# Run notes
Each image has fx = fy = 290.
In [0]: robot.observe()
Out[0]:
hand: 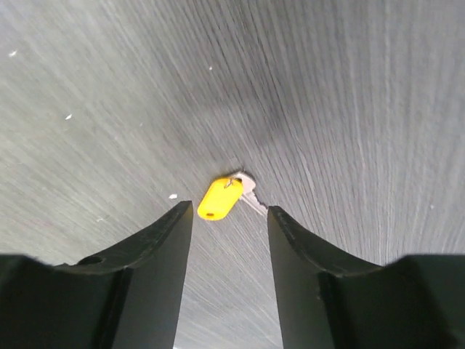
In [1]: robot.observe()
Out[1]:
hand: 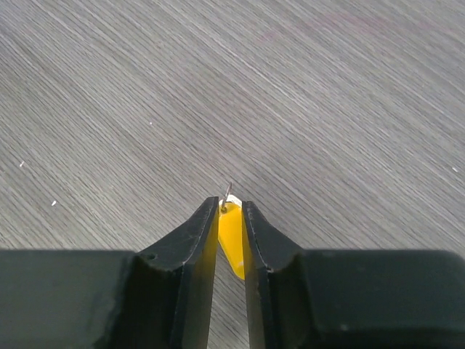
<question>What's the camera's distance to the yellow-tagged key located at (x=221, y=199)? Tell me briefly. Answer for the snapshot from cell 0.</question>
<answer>About 0.195 meters.</answer>
